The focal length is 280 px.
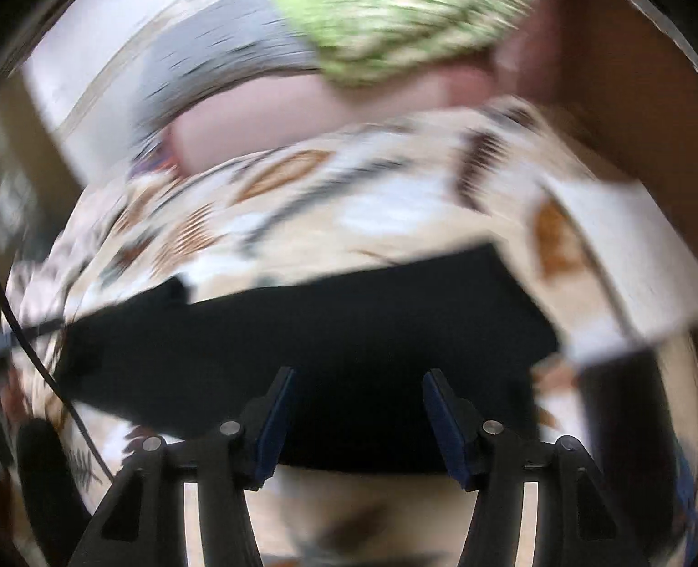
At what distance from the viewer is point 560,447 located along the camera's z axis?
0.056 meters

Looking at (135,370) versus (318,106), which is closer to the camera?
(135,370)

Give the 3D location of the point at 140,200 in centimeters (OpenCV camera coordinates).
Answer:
(-54.9, -22.9, 56.6)

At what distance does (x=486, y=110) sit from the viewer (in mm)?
395

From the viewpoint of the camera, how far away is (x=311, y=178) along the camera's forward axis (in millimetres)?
361

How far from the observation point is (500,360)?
0.478ft

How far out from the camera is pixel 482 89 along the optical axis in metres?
0.411

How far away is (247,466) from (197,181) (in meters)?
0.609

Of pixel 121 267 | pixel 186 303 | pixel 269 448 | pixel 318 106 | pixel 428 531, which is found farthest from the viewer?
pixel 318 106

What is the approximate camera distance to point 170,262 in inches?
13.32

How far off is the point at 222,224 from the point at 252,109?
33.3cm

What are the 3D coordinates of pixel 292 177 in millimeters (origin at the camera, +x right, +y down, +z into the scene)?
(-82, -154, 382)

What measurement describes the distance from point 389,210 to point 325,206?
77 millimetres

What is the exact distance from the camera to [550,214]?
0.692ft

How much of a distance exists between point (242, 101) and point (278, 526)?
0.693 m

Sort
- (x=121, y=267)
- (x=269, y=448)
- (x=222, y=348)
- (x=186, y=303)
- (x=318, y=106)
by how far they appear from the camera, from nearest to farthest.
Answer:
(x=269, y=448) → (x=222, y=348) → (x=186, y=303) → (x=121, y=267) → (x=318, y=106)

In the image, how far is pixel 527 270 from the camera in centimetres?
18.6

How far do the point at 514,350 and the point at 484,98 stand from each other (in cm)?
52.4

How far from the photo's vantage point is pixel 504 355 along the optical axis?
147 mm

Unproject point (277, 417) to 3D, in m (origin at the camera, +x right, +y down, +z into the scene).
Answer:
(-0.025, 0.046, 0.087)

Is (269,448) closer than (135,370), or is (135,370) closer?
(269,448)

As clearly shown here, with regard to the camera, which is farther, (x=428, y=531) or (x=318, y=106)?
(x=318, y=106)
